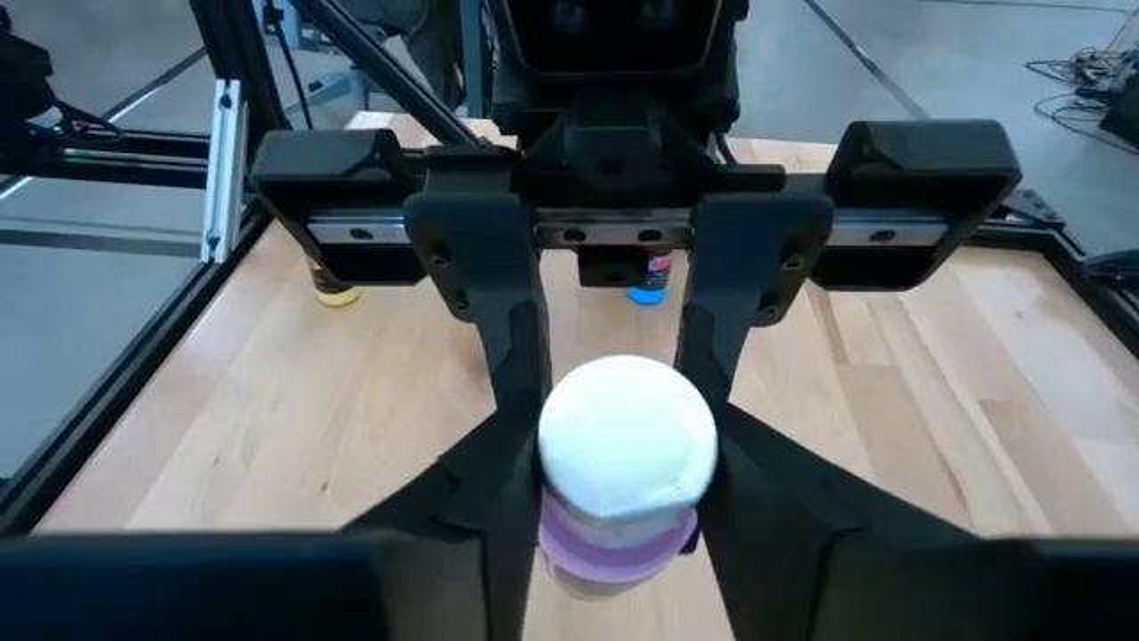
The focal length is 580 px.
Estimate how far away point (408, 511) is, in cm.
6.1
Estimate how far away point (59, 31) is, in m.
2.91
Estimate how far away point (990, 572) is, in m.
0.04
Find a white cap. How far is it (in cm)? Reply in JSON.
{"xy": [627, 426], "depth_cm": 8.6}
